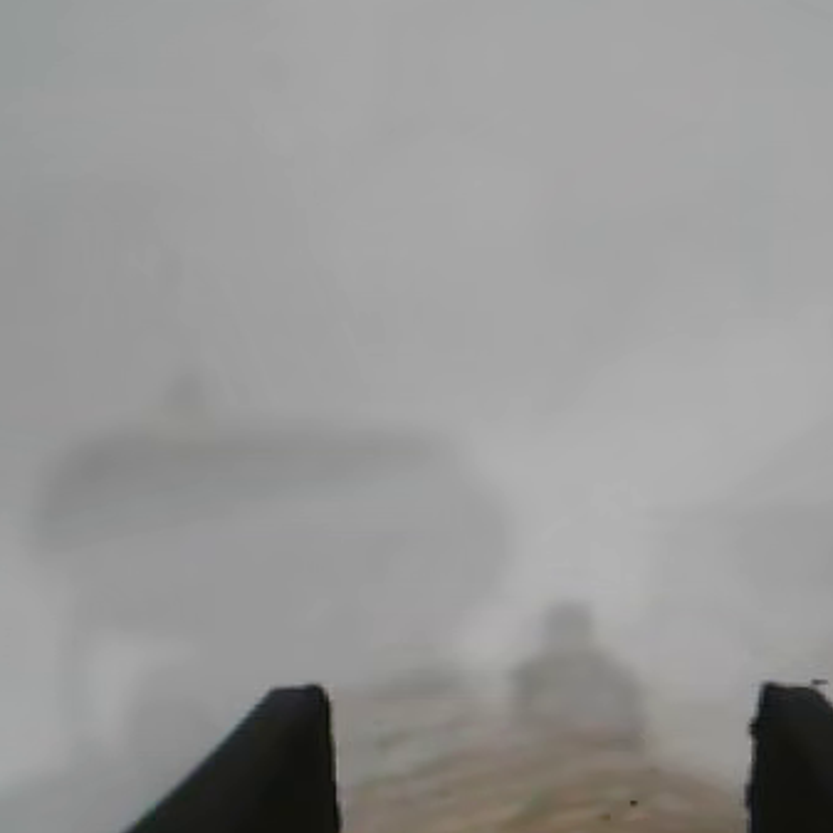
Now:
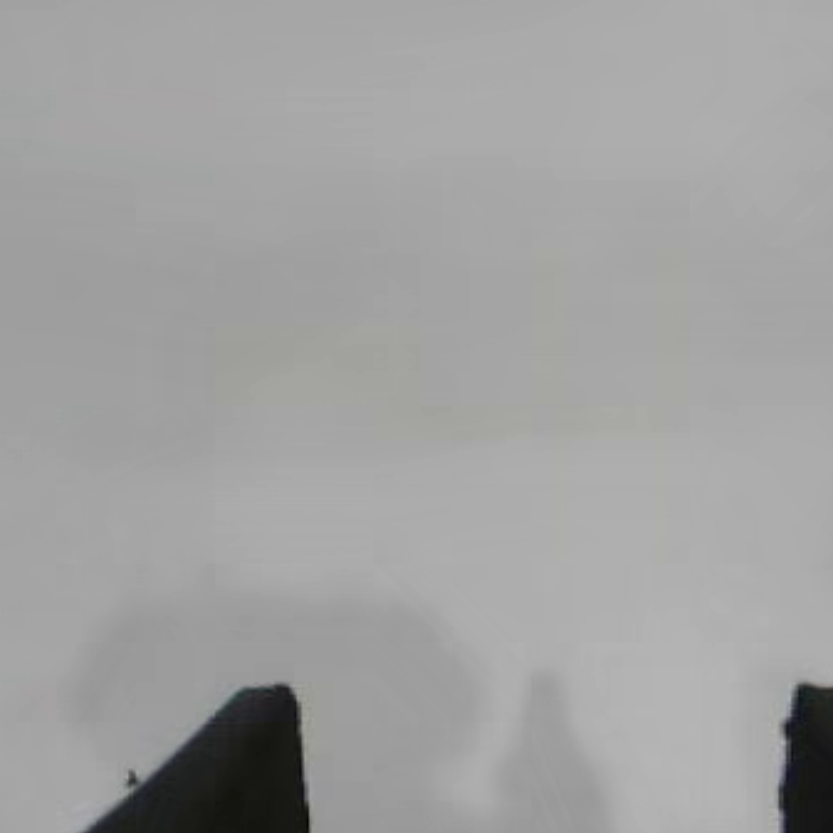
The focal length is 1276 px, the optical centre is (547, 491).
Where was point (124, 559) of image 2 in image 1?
out of view
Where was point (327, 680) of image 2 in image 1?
out of view
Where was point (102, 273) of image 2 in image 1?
out of view
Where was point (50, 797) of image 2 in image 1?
out of view
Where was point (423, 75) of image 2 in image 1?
out of view
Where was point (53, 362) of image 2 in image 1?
out of view
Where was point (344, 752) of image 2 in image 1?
out of view
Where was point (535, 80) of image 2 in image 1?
out of view
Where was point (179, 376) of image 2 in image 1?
out of view
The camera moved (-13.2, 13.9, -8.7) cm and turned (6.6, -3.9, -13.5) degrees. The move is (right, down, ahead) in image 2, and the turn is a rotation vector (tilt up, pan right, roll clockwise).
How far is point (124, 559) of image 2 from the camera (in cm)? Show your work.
In image 1: out of view, so can't triangulate
Depth ~ 31.2 cm
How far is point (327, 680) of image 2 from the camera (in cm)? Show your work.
In image 1: out of view, so can't triangulate
Depth ~ 30.6 cm
